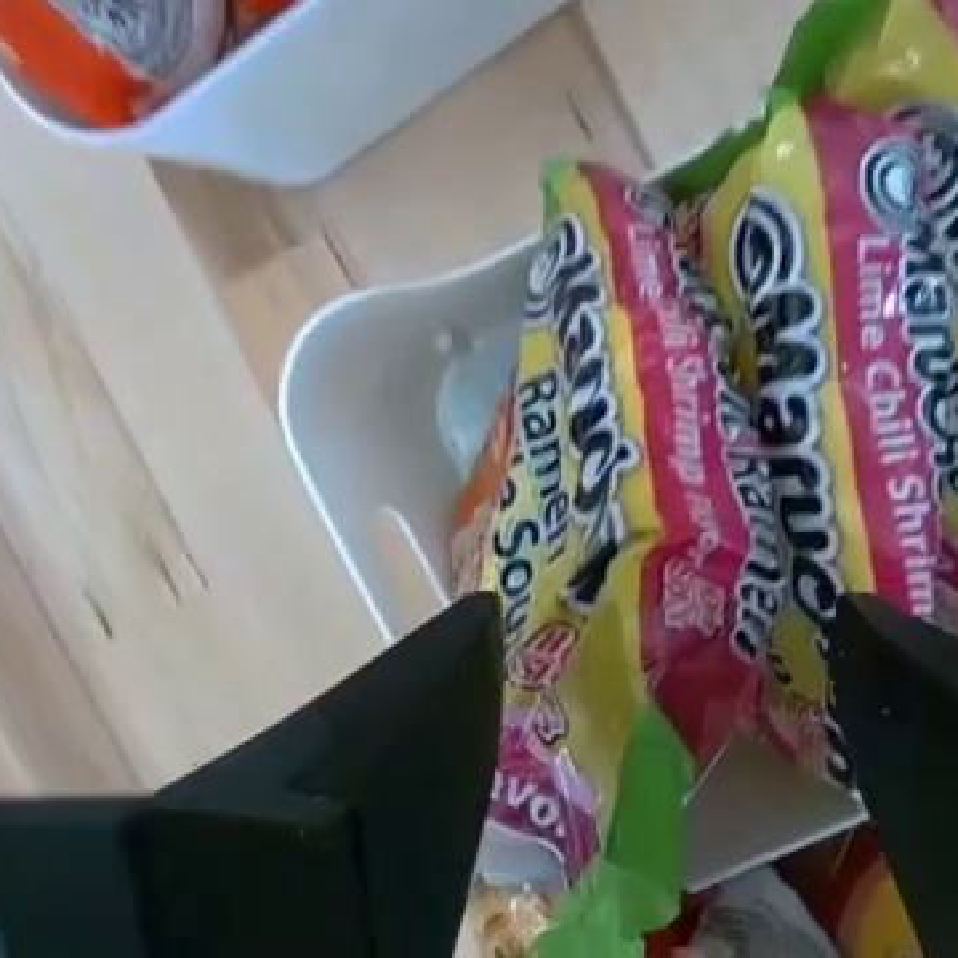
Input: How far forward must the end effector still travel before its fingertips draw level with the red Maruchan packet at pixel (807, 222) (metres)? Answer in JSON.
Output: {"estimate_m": 0.042}
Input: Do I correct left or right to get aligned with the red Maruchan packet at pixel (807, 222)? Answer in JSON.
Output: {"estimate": "right"}
